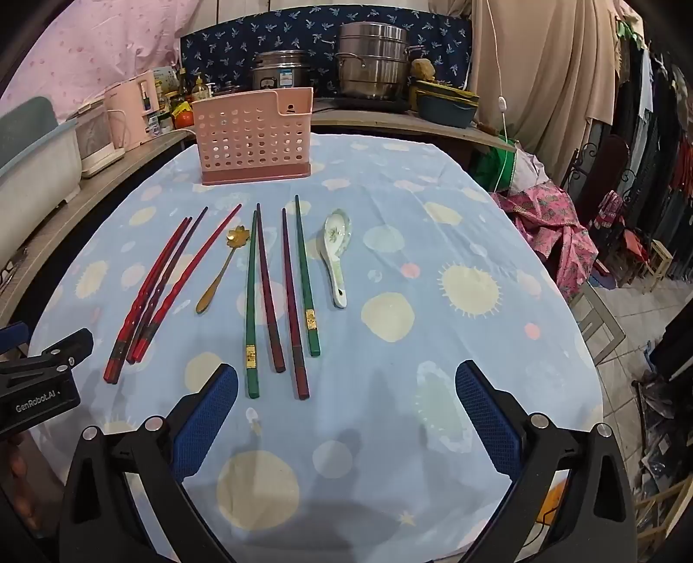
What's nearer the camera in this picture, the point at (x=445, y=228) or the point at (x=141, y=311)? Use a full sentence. Of the two, the point at (x=445, y=228) and the point at (x=141, y=311), the one nearest the camera is the point at (x=141, y=311).
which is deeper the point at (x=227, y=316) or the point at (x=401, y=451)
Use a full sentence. From the camera's viewpoint, the farther of the point at (x=227, y=316) and the point at (x=401, y=451) is the point at (x=227, y=316).
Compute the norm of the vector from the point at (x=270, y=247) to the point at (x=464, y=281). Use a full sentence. In the real scene, the point at (x=270, y=247) and the point at (x=464, y=281) are separated by 0.202 meters, point to point.
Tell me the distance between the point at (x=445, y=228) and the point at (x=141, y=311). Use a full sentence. The vector from the point at (x=445, y=228) to the point at (x=141, y=311) has a length of 0.353 meters.
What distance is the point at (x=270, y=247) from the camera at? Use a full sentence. The estimated depth of the point at (x=270, y=247) from the camera is 0.271 meters.
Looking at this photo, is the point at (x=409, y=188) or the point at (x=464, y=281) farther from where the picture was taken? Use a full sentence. In terms of distance to the camera, between the point at (x=409, y=188) and the point at (x=464, y=281) the larger belongs to the point at (x=409, y=188).
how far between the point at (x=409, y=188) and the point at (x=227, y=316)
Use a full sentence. The estimated distance from the point at (x=227, y=316) to the point at (x=409, y=188) is 0.315 meters.
